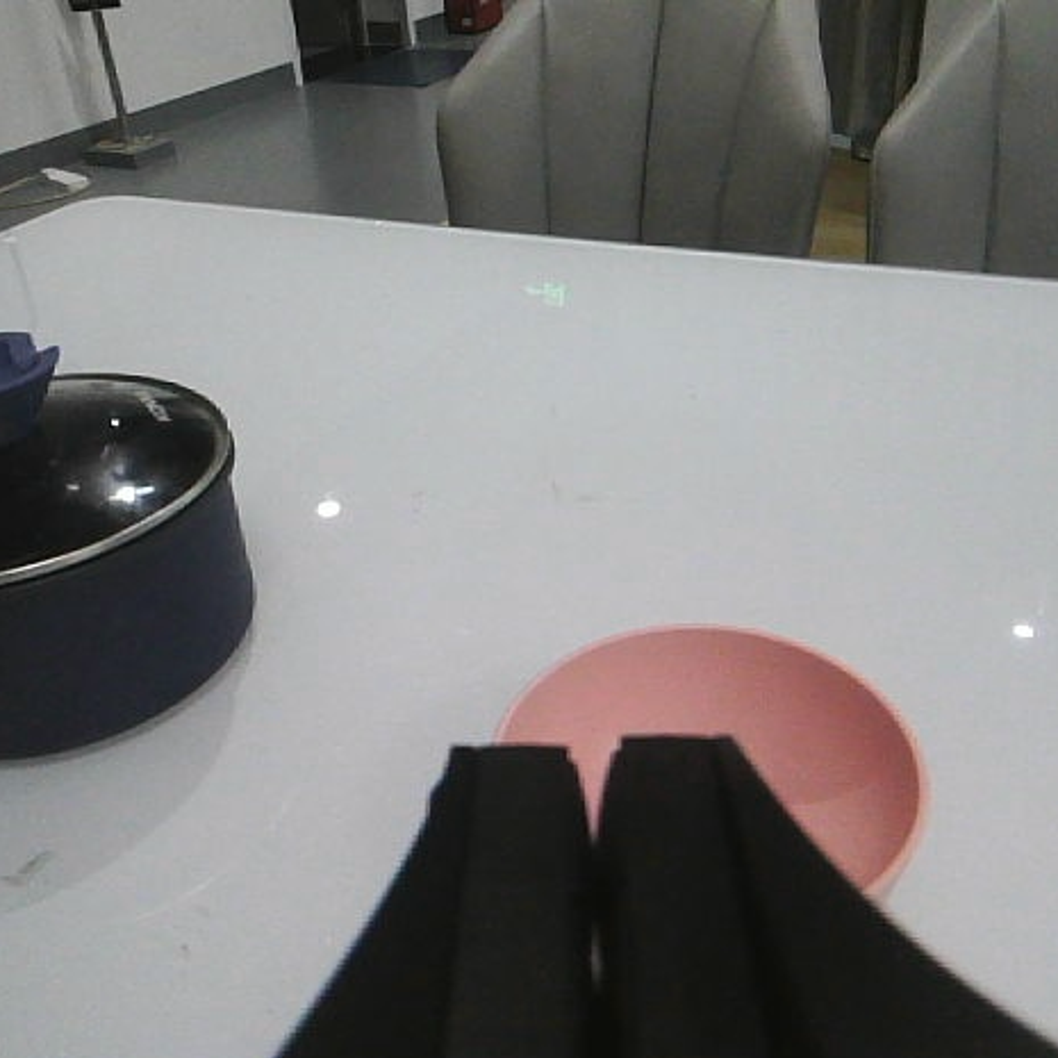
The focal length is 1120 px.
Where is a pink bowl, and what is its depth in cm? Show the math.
Location: (829, 745)
Endpoints: (534, 682), (927, 795)
Apparent size = √((927 − 534)² + (795 − 682)²) = 409 px
True size ≈ 13.1 cm
Distance = focal length × true size / apparent size = 1120 × 13.1 / 409 = 35.9 cm
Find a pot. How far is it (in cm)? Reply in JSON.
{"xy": [51, 585], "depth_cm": 39.9}
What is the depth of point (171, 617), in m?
0.44
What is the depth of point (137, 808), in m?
0.42
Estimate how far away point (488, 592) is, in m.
0.53
